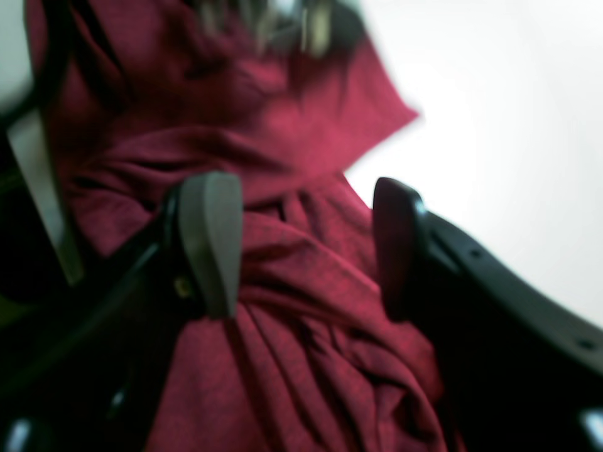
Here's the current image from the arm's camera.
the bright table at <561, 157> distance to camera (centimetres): 25.0
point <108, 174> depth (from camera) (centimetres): 20.1
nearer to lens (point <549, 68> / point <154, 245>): point <154, 245>
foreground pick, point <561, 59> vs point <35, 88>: point <35, 88>
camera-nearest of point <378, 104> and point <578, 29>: point <378, 104>
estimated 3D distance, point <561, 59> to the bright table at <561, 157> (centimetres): 10.1
